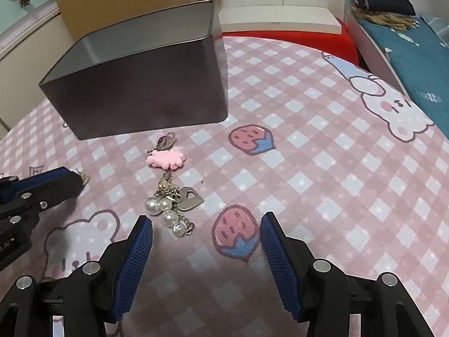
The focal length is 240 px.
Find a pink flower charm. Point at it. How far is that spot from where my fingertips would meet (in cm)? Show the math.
Where the fingertips would meet: at (205, 229), depth ≈ 12.9 cm
Pink flower charm: at (165, 159), depth ≈ 16.0 cm
Forward = object depth - fingertip depth = 16.0 - 12.9 = 3.1 cm
Right of the fingertips ≈ -2.6 cm
Down from the fingertips ≈ -3.9 cm
Straight-line distance = sqrt(forward^2 + right^2 + down^2) = sqrt(3.1^2 + (-2.6)^2 + (-3.9)^2) = 5.6 cm
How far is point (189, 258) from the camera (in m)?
0.12
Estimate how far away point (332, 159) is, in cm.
14.1
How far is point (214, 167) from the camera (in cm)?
15.7
